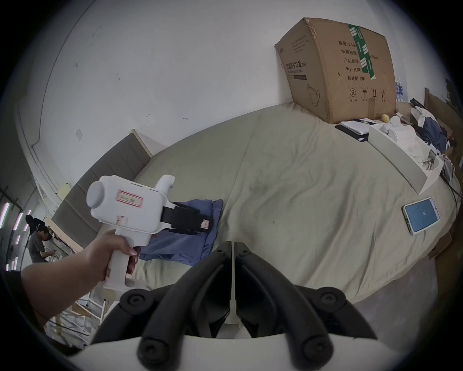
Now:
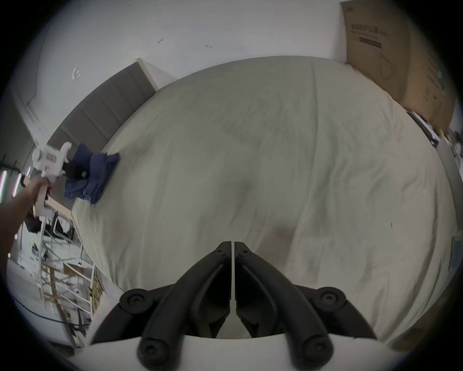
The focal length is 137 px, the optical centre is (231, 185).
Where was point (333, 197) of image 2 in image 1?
[232, 216]
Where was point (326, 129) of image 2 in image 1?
[240, 181]
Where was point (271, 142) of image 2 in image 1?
[210, 196]
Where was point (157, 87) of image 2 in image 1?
[151, 154]
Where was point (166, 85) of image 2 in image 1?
[158, 152]
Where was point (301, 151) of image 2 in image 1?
[222, 197]
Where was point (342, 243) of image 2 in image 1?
[234, 235]
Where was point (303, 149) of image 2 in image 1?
[223, 196]
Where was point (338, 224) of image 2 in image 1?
[233, 227]
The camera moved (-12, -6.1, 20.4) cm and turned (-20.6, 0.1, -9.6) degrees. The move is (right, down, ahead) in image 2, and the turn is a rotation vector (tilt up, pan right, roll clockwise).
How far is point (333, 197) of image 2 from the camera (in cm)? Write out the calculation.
Same point in image 1: (232, 216)
Lens distortion: too large to triangulate
Depth by eye ≈ 13.1 cm
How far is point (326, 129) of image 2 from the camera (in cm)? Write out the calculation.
Same point in image 1: (240, 181)
Lens distortion: too large to triangulate
Depth by eye ≈ 18.1 cm
